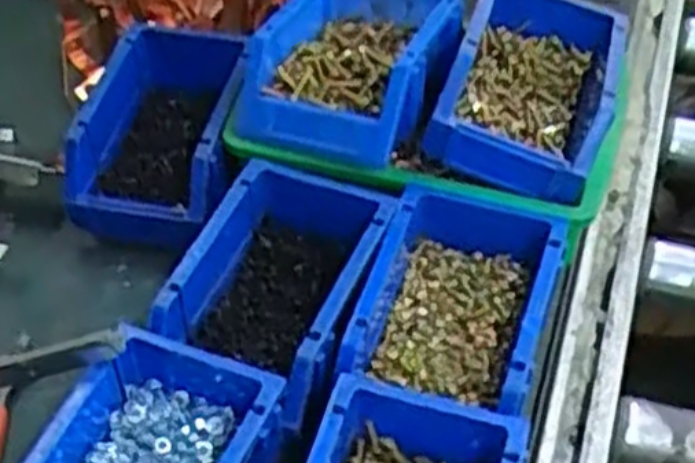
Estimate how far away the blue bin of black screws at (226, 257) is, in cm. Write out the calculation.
Opposite edges: (396, 201), (284, 426)
Actual span ≈ 15.2 cm
Apparent span = √((396 - 284)² + (426 - 201)²) = 251 px
Focal length ≈ 1000 px
Depth = focal length × actual span / apparent span = 1000 × 15.2 / 251 = 60.6 cm
